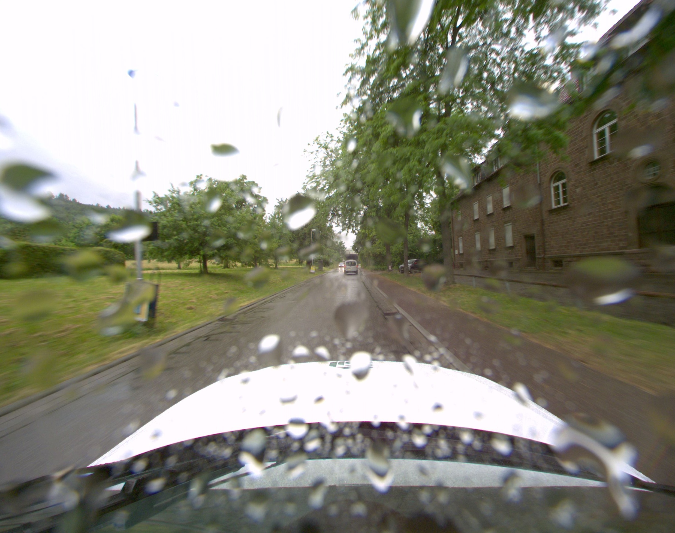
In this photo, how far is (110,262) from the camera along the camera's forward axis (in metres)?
16.0

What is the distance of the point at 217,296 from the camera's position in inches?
439

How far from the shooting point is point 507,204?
70.0 ft

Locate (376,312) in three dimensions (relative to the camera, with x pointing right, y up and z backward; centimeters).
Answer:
(116, -134, -782)

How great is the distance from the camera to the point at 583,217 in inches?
562

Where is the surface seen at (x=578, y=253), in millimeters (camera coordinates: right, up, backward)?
(13763, 746, -14582)

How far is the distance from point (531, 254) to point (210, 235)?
21.7 meters

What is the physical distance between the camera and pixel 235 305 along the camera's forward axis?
10.3 m

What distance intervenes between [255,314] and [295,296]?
3974 mm

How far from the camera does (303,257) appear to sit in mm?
49326

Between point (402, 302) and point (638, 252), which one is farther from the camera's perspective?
point (638, 252)

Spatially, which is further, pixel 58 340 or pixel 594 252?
pixel 594 252

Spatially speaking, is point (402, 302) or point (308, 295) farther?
point (308, 295)

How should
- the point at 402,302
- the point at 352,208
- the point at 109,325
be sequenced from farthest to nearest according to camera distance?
the point at 352,208
the point at 402,302
the point at 109,325

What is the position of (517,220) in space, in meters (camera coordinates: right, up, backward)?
(14.09, 3.59, -20.10)

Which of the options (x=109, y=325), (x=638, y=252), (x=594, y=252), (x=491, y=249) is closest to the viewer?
(x=109, y=325)

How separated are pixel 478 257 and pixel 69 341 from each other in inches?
1158

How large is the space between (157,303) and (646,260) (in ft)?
61.2

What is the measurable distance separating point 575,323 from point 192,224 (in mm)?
15789

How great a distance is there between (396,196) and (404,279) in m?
9.61

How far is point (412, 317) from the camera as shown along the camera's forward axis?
22.4ft

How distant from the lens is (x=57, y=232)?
27.1m

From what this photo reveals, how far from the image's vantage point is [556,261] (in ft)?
54.3
